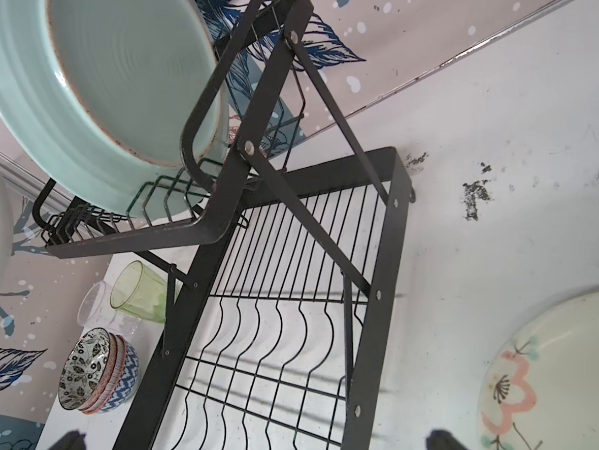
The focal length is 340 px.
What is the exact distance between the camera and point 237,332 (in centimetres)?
43.0

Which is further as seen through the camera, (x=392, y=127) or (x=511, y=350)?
(x=392, y=127)

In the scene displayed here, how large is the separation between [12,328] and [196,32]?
76.9 centimetres

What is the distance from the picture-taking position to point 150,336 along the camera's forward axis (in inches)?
22.49

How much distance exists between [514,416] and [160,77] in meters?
0.35

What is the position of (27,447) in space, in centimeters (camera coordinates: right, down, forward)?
(-58.4, 44.6, 63.3)

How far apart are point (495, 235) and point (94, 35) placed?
367 mm

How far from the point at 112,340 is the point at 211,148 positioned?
0.39m

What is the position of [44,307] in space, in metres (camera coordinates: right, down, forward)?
(-0.615, 0.186, 0.739)

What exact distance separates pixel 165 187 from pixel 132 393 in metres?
0.44

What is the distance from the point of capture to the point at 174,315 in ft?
1.46

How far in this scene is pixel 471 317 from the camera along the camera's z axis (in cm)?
32.0

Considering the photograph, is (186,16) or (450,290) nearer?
(186,16)

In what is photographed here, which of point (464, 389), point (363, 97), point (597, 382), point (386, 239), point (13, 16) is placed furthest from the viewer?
point (363, 97)

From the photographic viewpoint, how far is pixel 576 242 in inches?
12.27

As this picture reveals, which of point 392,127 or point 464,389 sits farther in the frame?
point 392,127

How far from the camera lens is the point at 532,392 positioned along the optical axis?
0.26m

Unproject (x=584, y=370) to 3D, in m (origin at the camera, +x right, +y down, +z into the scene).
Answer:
(0.191, 0.094, 0.253)

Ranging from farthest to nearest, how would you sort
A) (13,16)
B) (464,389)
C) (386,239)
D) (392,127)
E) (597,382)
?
(392,127) → (386,239) → (464,389) → (597,382) → (13,16)

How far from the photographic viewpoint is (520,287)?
1.030ft

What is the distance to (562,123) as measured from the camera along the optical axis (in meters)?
0.38

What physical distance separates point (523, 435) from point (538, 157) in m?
0.24

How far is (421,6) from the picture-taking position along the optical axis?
50.6 cm
